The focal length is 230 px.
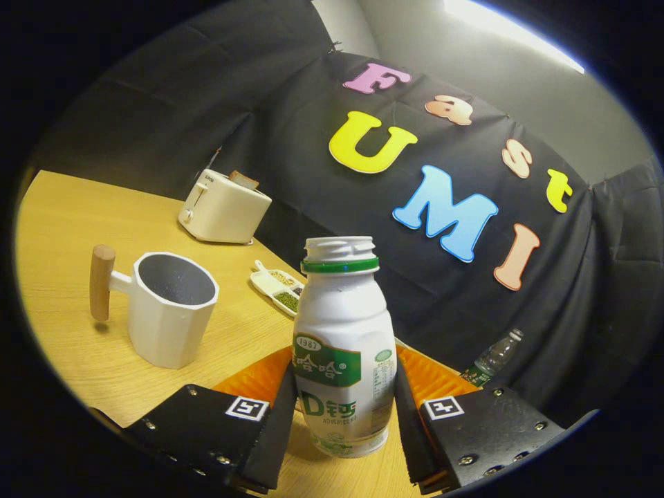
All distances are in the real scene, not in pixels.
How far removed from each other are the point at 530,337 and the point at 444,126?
1018 mm

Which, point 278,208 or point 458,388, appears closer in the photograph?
point 458,388

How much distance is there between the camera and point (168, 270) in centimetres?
17.1

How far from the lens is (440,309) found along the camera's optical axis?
68.2 cm

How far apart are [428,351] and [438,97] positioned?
1.189 metres

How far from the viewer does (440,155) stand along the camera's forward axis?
690 mm

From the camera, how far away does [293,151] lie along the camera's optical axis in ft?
2.602

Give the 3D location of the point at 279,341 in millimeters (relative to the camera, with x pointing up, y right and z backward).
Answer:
(-147, -75, -287)

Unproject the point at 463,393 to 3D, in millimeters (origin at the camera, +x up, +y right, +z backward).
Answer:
(-75, 58, -69)

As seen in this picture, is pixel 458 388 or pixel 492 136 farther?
pixel 492 136

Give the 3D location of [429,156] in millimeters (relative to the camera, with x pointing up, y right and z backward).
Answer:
(385, 344, -698)

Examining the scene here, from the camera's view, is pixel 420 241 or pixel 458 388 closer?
pixel 458 388

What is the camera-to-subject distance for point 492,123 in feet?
2.103

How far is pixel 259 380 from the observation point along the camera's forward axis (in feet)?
0.299

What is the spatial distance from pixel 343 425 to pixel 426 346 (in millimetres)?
741

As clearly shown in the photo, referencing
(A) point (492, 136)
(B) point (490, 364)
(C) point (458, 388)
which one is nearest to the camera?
(C) point (458, 388)

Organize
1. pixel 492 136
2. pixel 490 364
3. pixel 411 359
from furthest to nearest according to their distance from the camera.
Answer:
pixel 492 136 > pixel 490 364 > pixel 411 359

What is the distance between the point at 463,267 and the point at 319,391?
2.408 feet

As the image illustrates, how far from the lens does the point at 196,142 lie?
69.9cm

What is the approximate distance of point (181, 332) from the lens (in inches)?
5.47

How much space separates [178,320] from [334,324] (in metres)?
0.124

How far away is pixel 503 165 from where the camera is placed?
639 mm

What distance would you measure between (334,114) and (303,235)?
58.1 centimetres
